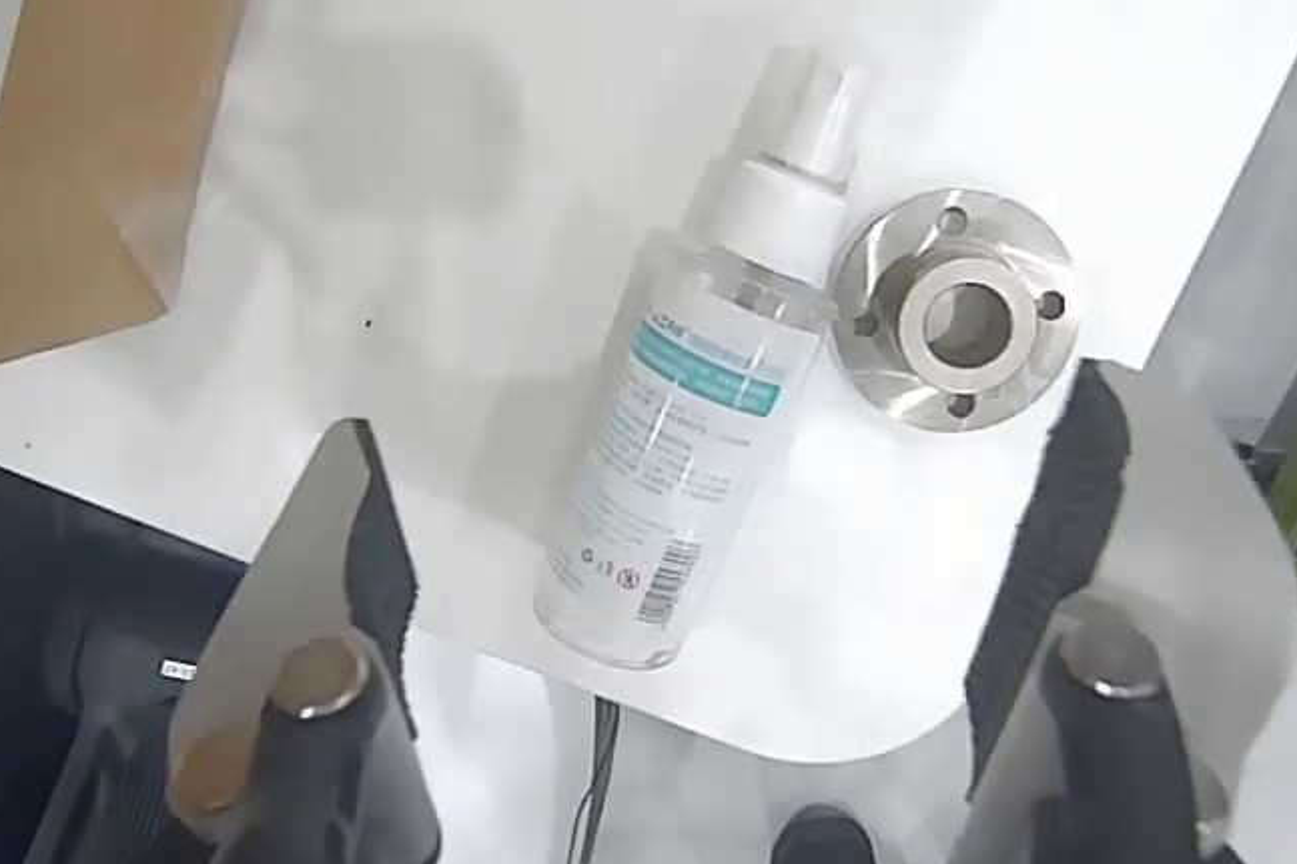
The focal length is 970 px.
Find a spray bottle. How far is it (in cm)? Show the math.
Pixel: (726, 313)
Edges: (602, 660), (818, 54)
Apparent size = sqrt((818 - 602)**2 + (660 - 54)**2) = 643 px
True size ~ 14.5 cm
Distance from the camera = focal length * true size / apparent size = 970 * 14.5 / 643 = 21.9 cm
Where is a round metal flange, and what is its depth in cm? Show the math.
Pixel: (959, 299)
Edges: (946, 188), (963, 430)
Apparent size = sqrt((963 - 946)**2 + (430 - 188)**2) = 243 px
True size ~ 5.7 cm
Distance from the camera = focal length * true size / apparent size = 970 * 5.7 / 243 = 22.8 cm
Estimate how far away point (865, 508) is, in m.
0.243
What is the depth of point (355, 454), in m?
0.117
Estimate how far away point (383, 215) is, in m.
0.235
